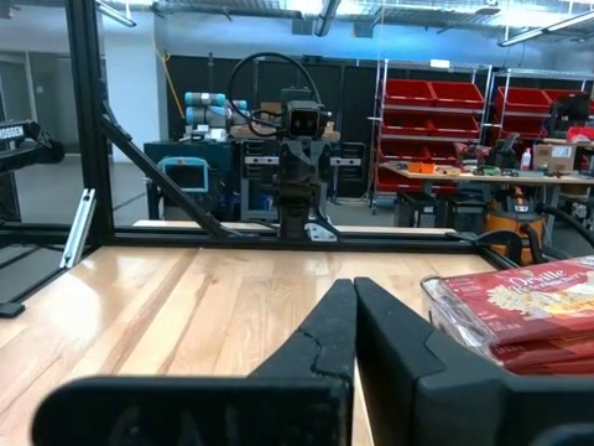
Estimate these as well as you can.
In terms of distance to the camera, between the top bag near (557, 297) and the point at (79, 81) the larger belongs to the point at (79, 81).
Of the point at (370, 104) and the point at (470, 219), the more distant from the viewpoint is the point at (370, 104).
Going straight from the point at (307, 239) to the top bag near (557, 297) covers 0.50 meters.
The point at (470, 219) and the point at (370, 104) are 2.14 meters apart.
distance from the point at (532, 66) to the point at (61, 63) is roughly 5.29 meters
